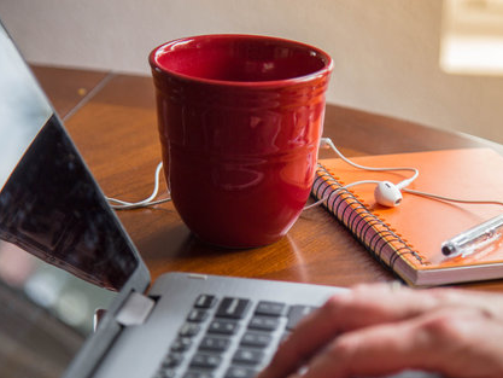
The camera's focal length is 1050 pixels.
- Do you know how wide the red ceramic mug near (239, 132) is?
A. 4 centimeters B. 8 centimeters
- B
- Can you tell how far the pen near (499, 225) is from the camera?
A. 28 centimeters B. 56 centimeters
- B
